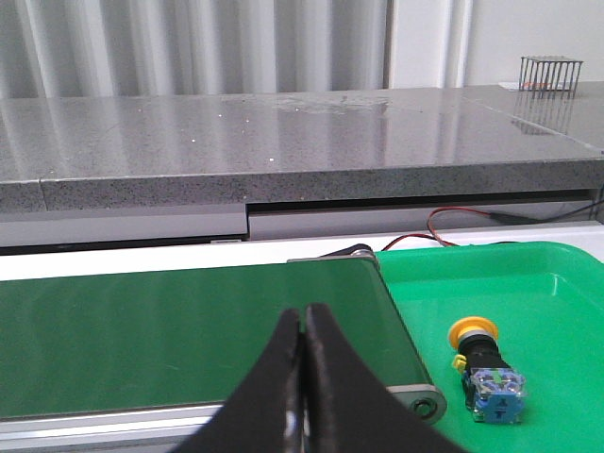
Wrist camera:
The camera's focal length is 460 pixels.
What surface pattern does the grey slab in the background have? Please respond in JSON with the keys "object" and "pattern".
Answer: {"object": "grey slab", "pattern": "speckled"}
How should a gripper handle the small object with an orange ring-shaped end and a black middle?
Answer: Grasp gently around its black middle.
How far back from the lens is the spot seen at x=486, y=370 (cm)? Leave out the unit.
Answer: 34.0
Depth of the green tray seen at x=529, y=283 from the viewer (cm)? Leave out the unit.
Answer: 49.4
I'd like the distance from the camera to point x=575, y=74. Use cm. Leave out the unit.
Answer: 108.3
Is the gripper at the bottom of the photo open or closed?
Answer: The gripper appears to be closed.
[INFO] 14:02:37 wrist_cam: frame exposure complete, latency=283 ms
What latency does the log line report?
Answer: 283 ms
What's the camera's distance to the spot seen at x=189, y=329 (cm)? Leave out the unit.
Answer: 32.4
